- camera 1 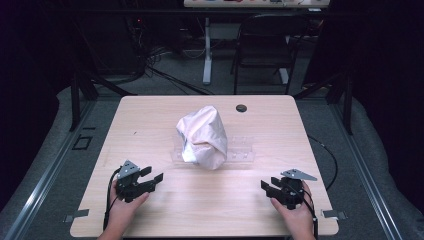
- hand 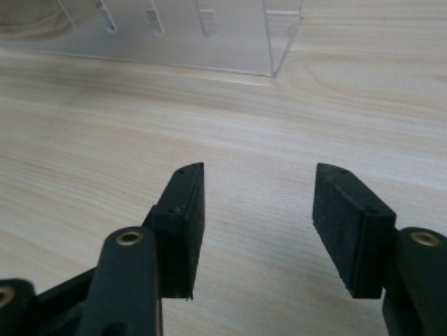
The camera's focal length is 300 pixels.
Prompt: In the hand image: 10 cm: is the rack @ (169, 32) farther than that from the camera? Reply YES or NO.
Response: YES

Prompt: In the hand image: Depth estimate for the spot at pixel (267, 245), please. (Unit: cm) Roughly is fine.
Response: 13

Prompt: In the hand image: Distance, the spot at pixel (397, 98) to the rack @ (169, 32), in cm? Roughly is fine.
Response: 14

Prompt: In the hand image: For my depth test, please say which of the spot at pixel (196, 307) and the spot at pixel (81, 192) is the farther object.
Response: spot at pixel (81, 192)

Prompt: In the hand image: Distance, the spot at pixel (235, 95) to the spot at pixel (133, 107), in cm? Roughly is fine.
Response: 7

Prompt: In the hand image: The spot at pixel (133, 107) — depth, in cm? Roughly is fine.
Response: 21

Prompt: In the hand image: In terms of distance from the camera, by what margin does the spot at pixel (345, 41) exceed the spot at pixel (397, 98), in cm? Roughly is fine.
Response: 3

